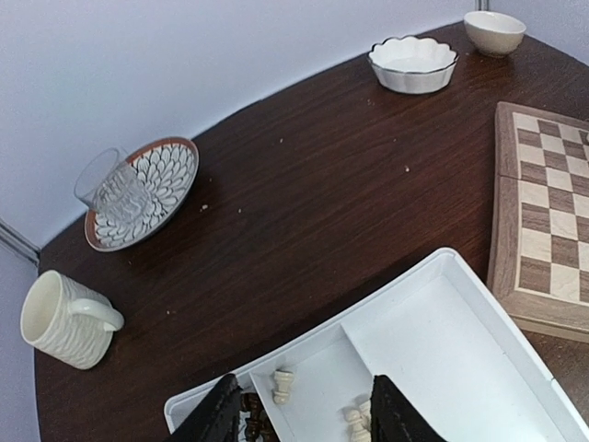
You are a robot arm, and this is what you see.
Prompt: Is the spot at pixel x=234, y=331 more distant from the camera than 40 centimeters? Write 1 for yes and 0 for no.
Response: 0

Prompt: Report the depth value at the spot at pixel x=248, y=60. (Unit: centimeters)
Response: about 46.6 centimeters

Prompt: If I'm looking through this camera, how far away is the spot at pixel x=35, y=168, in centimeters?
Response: about 39.3 centimeters

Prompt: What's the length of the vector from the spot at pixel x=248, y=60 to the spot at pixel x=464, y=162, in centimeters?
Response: about 38.0 centimeters

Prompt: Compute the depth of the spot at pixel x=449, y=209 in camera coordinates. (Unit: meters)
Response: about 0.291 meters

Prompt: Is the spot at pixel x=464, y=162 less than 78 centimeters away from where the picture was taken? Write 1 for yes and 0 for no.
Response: 1

